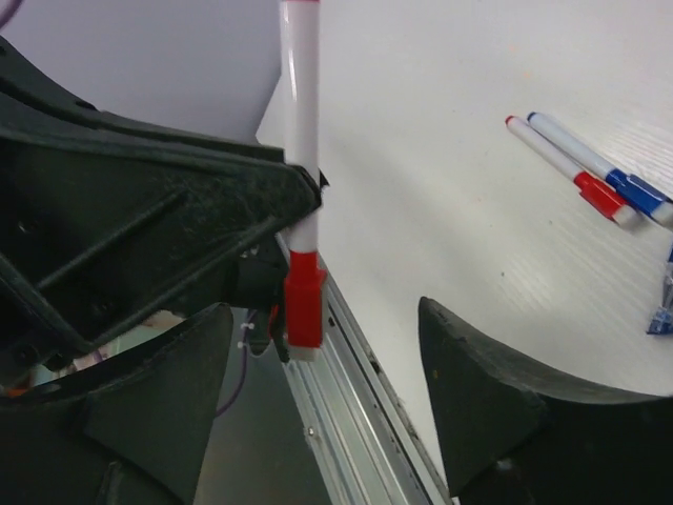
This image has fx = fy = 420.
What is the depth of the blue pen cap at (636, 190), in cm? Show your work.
Real size: about 1.3 cm
Edges: (628, 202), (643, 181)
Apparent size = sqrt((643 - 628)^2 + (202 - 181)^2) = 26 px
Depth = focal length * real size / apparent size = 420 * 1.3 / 26 = 21.0 cm
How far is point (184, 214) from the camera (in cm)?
11.6
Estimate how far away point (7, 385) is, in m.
0.11
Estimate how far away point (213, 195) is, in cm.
11.4
